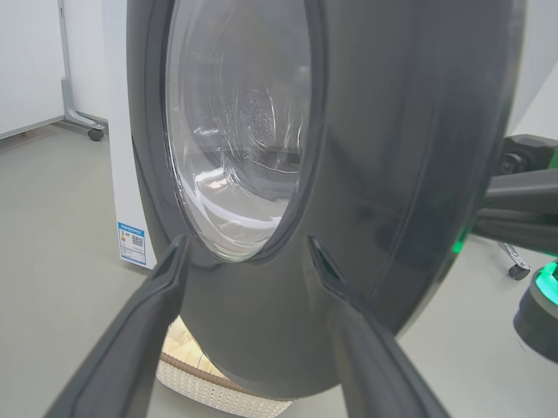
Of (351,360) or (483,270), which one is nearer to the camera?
(351,360)

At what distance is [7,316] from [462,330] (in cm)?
105.1

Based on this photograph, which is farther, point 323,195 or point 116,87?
point 116,87

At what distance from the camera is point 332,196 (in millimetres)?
126

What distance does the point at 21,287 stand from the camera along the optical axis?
0.546 m

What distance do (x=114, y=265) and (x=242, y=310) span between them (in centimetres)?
60.9

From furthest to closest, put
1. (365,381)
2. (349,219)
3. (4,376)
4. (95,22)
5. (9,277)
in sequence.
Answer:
(95,22), (9,277), (4,376), (349,219), (365,381)

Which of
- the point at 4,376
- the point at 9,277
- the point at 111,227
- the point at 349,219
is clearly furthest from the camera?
the point at 111,227

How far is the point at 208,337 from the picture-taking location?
225mm

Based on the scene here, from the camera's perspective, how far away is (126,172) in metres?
0.507

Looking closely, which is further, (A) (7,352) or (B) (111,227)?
(B) (111,227)

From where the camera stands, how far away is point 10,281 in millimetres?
550

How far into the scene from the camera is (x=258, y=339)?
182mm

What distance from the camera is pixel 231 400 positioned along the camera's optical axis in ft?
1.355

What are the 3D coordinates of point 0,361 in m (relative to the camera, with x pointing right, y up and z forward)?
(-0.478, -0.267, 0.429)

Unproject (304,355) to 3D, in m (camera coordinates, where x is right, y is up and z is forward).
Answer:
(0.013, -0.080, 0.159)

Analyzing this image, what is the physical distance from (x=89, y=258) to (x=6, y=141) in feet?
2.639

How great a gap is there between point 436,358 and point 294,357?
68.2cm

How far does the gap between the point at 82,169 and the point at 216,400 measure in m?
0.931

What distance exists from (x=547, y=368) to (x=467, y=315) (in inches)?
7.77

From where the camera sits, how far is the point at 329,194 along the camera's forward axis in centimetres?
12.7

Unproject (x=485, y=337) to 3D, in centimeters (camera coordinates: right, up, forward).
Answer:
(53.2, -33.3, 79.6)

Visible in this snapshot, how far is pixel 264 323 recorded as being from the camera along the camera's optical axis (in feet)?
0.570
